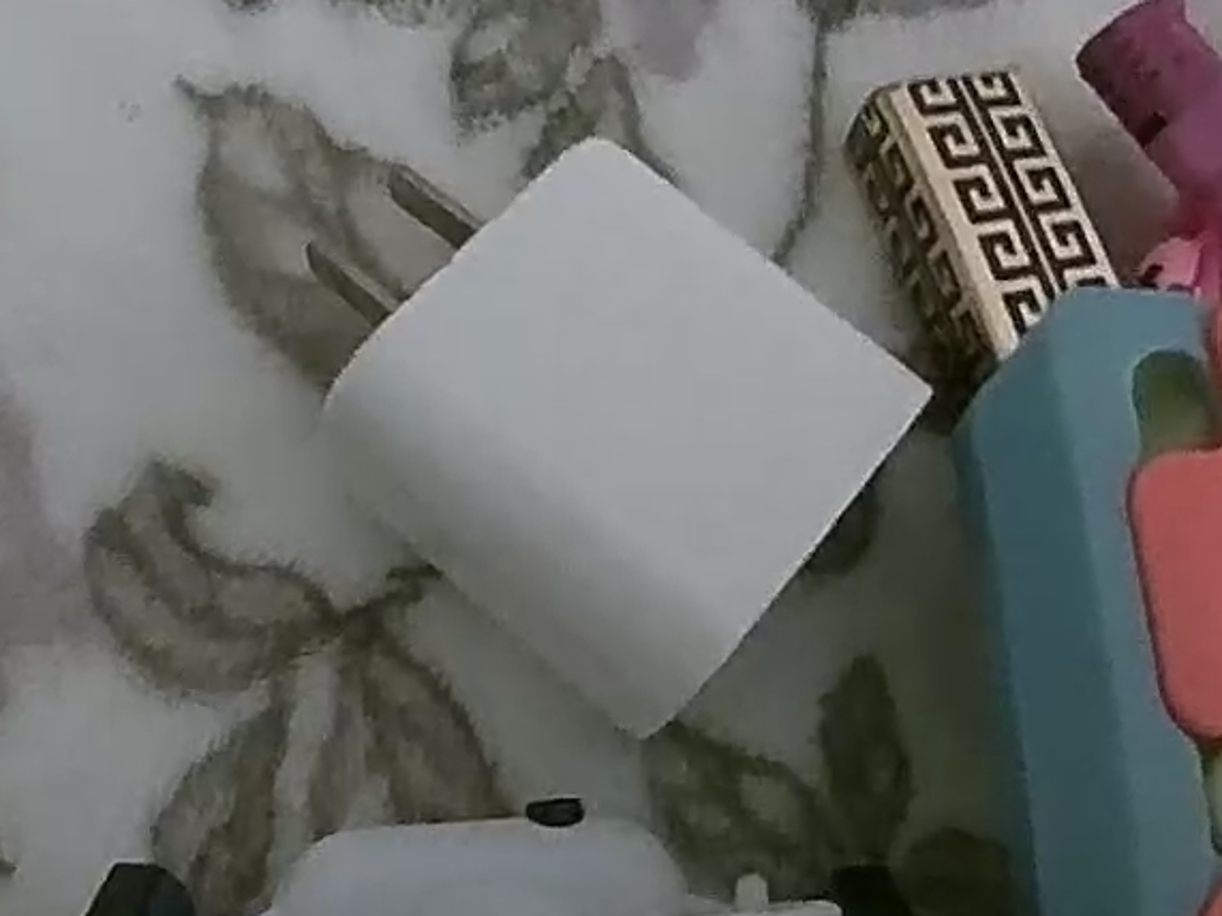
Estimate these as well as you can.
One person says the black-and-gold patterned block at (989, 215) is left of the white charger in the camera view; another says right. Which word did the mistaken person use: left or right? left
If this photo were mirrored left-to-right, would the white charger appear on the left or right of the black-and-gold patterned block at (989, 215)? right
Scanning this photo from top to bottom, which of the white charger or the black-and-gold patterned block at (989, 215) do you reach last? the white charger
